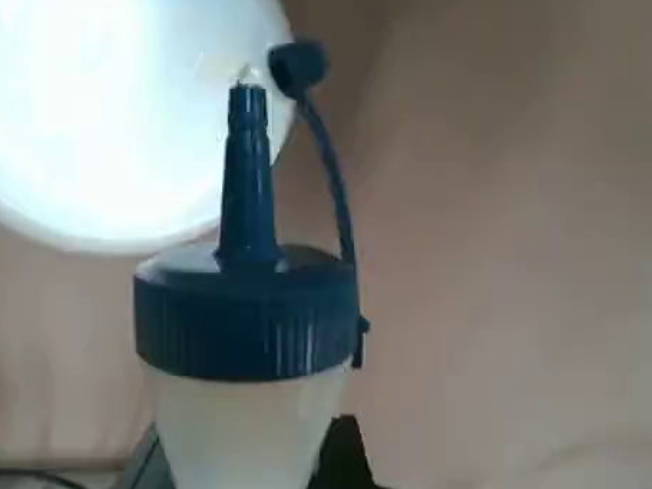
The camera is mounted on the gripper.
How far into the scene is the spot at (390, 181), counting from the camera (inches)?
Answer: ~14.4 in
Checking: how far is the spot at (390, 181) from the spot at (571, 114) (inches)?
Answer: ~4.7 in
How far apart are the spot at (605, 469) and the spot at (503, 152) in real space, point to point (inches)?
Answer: ~21.1 in
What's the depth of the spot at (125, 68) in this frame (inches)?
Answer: ~11.0 in
